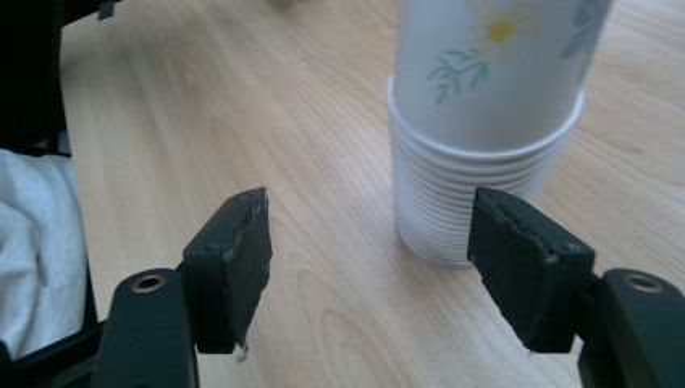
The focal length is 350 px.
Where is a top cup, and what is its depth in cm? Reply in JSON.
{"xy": [493, 60], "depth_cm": 9.9}
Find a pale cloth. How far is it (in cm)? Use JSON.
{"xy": [41, 230], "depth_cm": 27.0}
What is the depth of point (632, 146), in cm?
22.9
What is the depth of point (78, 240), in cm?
26.7
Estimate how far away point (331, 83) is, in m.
0.313
